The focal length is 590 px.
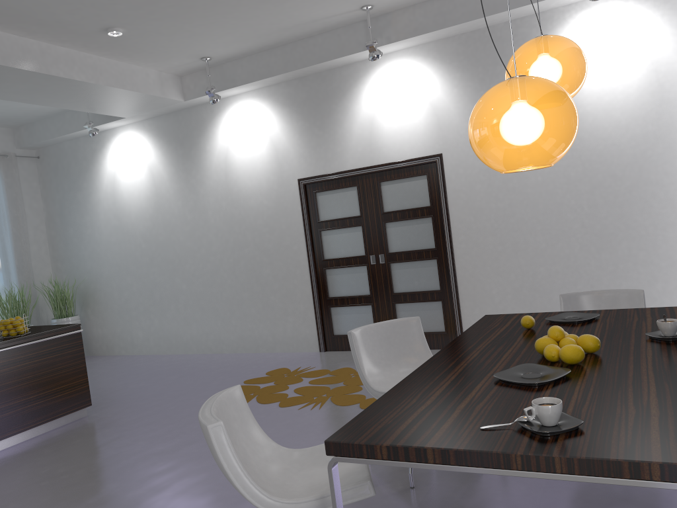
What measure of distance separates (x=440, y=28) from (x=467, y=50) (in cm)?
39

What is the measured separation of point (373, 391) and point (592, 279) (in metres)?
3.15

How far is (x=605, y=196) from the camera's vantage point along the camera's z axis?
213 inches

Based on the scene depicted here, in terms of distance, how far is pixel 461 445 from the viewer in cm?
159

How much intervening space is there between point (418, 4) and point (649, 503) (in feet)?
15.6

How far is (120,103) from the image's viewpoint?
6.89m

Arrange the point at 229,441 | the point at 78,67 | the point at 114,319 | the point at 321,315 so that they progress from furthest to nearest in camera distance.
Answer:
the point at 114,319, the point at 321,315, the point at 78,67, the point at 229,441

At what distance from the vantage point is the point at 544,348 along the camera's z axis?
237 cm

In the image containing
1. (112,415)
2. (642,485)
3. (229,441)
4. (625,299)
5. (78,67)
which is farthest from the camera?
(78,67)

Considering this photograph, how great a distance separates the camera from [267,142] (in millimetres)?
7031

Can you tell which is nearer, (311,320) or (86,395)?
(86,395)

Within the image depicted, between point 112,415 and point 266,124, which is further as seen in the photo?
point 266,124

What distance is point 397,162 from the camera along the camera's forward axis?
6.29m

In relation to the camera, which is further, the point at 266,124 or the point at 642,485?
the point at 266,124

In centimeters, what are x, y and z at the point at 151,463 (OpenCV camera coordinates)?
(-126, 141, 396)

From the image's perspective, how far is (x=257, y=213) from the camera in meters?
7.19

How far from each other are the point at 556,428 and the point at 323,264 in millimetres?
5336

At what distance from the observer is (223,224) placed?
7.44m

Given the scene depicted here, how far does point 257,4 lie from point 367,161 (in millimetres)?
2003

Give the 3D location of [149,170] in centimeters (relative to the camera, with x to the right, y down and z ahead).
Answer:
(-255, -112, 793)

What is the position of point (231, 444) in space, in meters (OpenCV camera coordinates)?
(-0.37, 0.66, 2.02)

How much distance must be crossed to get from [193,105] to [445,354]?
5.79 meters

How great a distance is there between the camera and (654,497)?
271cm
